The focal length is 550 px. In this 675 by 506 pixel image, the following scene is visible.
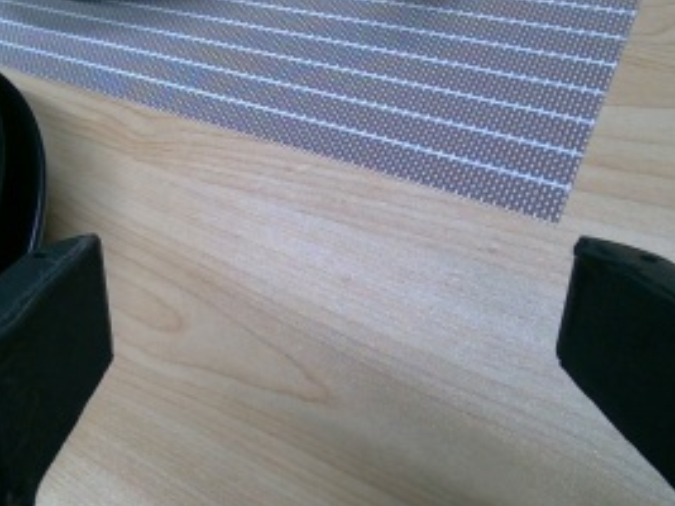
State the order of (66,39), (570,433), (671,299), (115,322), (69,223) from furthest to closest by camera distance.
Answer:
1. (66,39)
2. (69,223)
3. (115,322)
4. (570,433)
5. (671,299)

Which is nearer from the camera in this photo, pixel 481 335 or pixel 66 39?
pixel 481 335

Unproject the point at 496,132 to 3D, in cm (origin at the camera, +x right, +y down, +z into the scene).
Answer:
(4.9, -3.7, 17.5)

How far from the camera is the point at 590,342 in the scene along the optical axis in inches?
3.74

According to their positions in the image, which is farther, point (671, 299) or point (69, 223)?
point (69, 223)

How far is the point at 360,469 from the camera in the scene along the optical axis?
0.436 feet

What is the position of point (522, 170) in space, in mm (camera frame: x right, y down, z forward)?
(54, -24, 167)

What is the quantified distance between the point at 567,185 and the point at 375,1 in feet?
0.35

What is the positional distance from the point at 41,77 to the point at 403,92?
0.510 ft

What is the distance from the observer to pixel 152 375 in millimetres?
151

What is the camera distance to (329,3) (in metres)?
0.22

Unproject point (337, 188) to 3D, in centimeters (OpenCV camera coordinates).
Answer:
(0.0, -2.0, 17.4)

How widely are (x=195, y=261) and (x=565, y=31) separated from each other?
0.14 metres

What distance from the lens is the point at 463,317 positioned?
14.8 centimetres

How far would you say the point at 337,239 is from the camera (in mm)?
165

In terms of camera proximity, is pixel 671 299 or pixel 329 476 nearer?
pixel 671 299

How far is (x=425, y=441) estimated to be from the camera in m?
0.13

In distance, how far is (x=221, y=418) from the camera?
0.470ft

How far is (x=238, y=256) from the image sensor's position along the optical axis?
6.55 inches

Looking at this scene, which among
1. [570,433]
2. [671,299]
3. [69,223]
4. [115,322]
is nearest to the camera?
[671,299]

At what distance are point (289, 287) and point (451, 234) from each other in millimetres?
49

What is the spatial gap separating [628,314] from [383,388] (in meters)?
0.07

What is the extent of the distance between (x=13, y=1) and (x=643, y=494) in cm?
31.7
